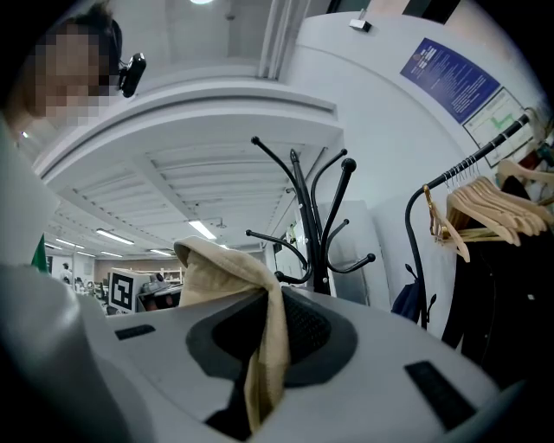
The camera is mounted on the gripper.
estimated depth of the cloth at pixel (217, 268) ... 114 mm
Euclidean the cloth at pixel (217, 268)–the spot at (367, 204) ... 980 mm
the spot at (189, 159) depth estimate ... 1264 mm
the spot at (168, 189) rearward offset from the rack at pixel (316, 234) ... 1186 mm
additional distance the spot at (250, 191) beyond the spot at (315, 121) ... 1264 mm
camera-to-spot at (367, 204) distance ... 797 mm
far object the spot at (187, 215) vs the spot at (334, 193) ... The spot at (187, 215)
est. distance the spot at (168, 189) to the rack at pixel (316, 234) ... 2075 mm
